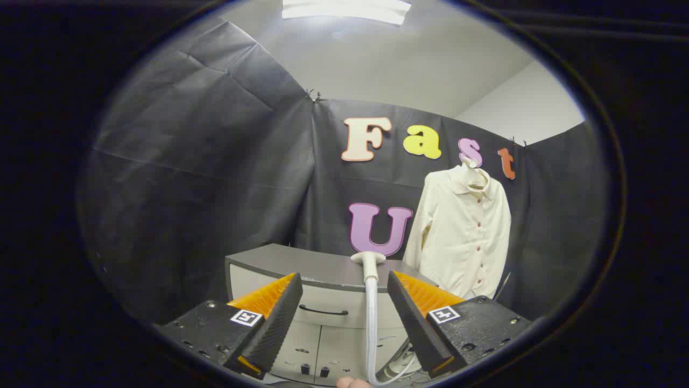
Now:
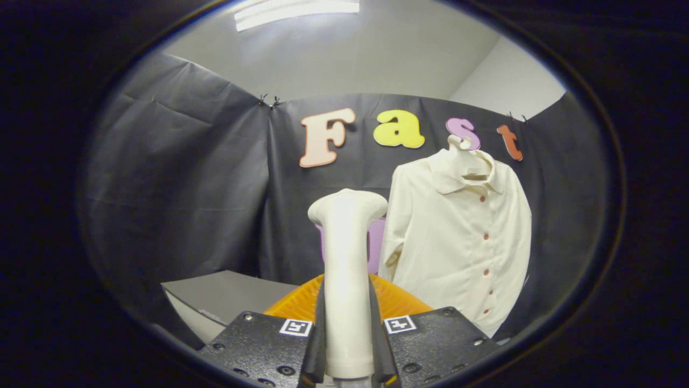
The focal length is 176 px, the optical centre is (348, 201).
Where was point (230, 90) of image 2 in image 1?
[288, 80]
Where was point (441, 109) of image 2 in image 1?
[457, 129]
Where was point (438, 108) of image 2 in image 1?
[455, 128]
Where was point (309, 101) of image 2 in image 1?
[351, 103]
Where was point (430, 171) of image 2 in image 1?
[449, 179]
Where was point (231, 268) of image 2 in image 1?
[276, 241]
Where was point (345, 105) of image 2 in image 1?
[383, 114]
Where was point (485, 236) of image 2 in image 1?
[478, 224]
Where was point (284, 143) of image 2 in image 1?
[325, 136]
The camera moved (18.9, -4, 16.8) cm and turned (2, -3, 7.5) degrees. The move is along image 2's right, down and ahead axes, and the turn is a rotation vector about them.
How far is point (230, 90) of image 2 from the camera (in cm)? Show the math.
In image 1: (288, 80)
Lens distortion: too large to triangulate
Depth ≈ 50.3 cm
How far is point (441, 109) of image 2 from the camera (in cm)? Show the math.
In image 1: (457, 129)
Lens distortion: too large to triangulate
Depth ≈ 75.0 cm
